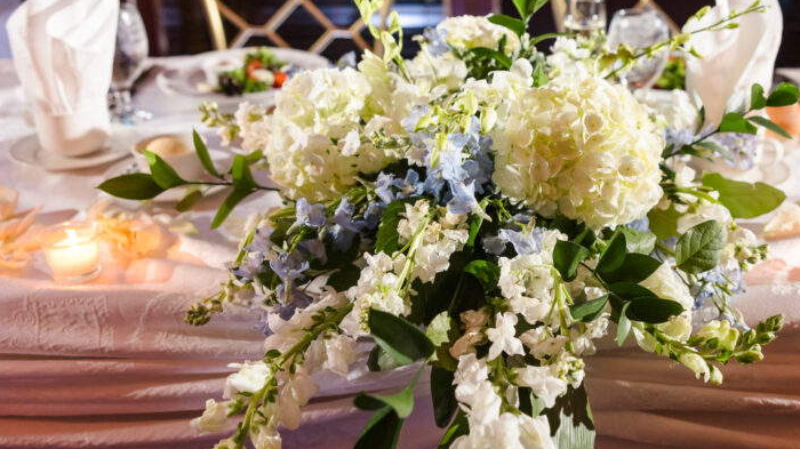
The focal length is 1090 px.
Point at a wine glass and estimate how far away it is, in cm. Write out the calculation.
Pixel: (128, 65)
Edges: (125, 125), (132, 3)
Span in pixels = sqrt((132 - 125)^2 + (125 - 3)^2) = 122 px
Physical span: about 17.8 cm
Distance from the camera = focal length * physical span / span in pixels = 1090 * 17.8 / 122 = 159.0 cm
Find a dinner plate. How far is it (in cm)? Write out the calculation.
Pixel: (222, 63)
Edges: (157, 82), (327, 59)
Span in pixels = sqrt((327 - 157)^2 + (82 - 59)^2) = 172 px
Physical span: about 27.7 cm
Distance from the camera = focal length * physical span / span in pixels = 1090 * 27.7 / 172 = 175.5 cm
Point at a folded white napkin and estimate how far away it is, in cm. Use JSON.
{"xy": [734, 45], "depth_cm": 136.7}
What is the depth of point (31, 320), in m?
1.153
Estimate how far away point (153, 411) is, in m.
1.151
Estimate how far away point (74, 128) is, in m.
1.454
